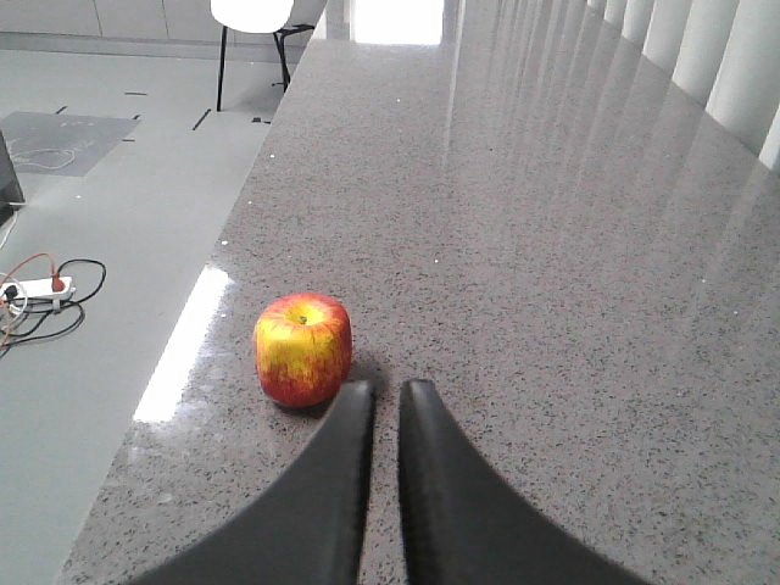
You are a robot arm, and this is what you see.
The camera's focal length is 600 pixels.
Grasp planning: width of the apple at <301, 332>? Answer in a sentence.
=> To grasp the apple at <301, 332>, the gripper must open about 6.3 cm.
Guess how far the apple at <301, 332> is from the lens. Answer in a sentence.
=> The range from the camera to the apple at <301, 332> is 38.9 cm.
